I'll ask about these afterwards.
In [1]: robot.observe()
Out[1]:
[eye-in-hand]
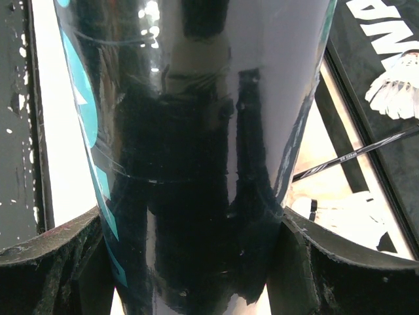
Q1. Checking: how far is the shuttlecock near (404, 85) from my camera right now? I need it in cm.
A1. 31.2 cm

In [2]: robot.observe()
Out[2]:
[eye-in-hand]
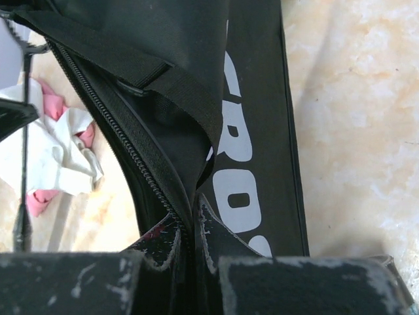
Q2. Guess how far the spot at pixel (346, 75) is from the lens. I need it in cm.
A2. 32.2 cm

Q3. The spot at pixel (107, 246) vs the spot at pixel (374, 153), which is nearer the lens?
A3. the spot at pixel (374, 153)

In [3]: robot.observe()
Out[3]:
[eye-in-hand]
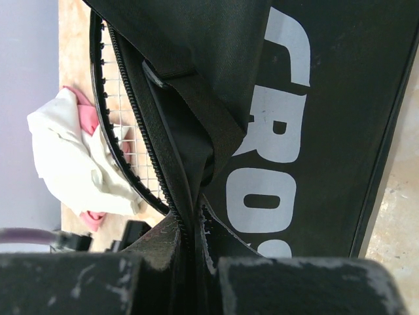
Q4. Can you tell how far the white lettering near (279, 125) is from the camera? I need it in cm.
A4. 22.5 cm

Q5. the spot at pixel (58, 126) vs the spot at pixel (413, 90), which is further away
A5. the spot at pixel (58, 126)

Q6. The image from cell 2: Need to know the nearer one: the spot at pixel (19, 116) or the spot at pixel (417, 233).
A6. the spot at pixel (417, 233)

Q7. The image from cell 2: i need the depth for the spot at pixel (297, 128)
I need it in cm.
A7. 34.1 cm

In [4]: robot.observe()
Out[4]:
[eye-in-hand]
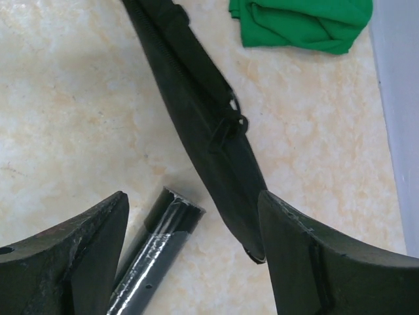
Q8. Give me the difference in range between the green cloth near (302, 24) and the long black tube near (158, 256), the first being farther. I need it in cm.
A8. 7.8 cm

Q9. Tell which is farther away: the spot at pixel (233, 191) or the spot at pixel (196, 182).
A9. the spot at pixel (196, 182)

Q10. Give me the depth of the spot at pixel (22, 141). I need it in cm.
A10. 35.7 cm

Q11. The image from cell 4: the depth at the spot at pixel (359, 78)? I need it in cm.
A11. 51.1 cm

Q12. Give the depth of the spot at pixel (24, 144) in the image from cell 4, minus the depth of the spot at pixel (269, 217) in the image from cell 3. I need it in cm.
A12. 13.1 cm

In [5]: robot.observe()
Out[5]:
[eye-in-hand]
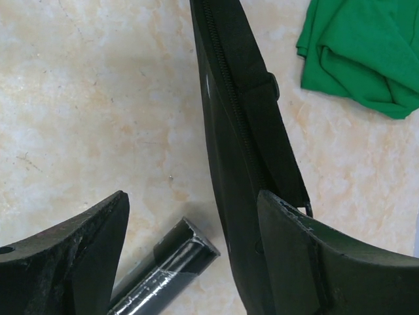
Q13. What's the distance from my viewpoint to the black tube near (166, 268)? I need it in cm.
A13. 32.9 cm

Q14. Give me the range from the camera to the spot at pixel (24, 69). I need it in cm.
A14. 31.2 cm

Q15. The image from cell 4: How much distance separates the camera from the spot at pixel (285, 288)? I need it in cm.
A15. 10.6 cm

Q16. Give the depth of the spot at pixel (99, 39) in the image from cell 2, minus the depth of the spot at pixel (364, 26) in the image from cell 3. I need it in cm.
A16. -9.5 cm

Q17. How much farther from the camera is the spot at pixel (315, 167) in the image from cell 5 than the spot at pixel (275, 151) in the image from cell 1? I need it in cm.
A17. 36.2 cm

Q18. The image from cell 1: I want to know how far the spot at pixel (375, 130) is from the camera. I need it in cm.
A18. 33.7 cm

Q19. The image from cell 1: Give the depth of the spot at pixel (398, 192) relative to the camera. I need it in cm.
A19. 32.8 cm

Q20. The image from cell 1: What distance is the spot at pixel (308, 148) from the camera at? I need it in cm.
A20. 33.7 cm

